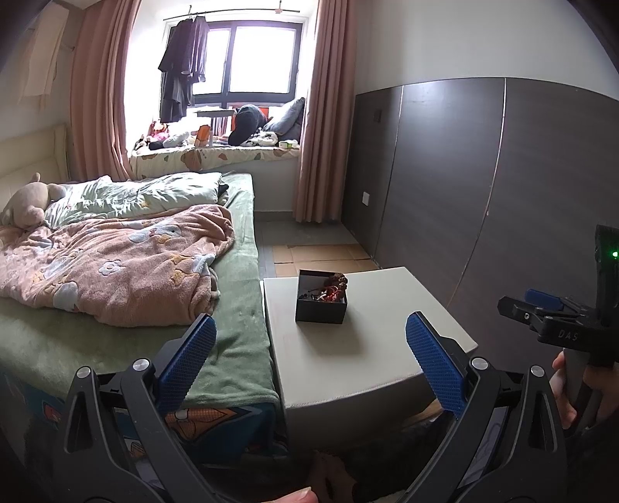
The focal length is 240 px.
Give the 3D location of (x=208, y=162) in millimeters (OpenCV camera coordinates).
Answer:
(-855, -721, 1784)

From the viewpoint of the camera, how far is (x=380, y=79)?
1.38m

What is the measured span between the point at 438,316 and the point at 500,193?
0.55 meters

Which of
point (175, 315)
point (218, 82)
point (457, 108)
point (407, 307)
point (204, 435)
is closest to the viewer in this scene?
point (204, 435)

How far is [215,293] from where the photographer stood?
0.53 metres

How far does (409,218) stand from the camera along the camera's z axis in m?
1.25

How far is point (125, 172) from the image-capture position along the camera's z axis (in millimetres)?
1540

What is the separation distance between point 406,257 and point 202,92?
286.9cm

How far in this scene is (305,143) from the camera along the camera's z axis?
1751 millimetres

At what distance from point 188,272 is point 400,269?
0.61 meters

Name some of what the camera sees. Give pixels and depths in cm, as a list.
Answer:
- white table (371, 348): 44.4 cm
- bed (127, 239): 55.8 cm

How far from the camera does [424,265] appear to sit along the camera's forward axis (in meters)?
1.12

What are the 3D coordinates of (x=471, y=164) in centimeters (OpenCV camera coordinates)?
(67.3, -34.8, 77.8)

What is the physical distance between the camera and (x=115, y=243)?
0.53 metres

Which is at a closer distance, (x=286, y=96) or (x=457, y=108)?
(x=457, y=108)

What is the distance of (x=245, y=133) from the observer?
198.8 centimetres

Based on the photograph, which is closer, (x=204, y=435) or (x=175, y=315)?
(x=204, y=435)

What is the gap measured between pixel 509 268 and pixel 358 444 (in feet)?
2.61
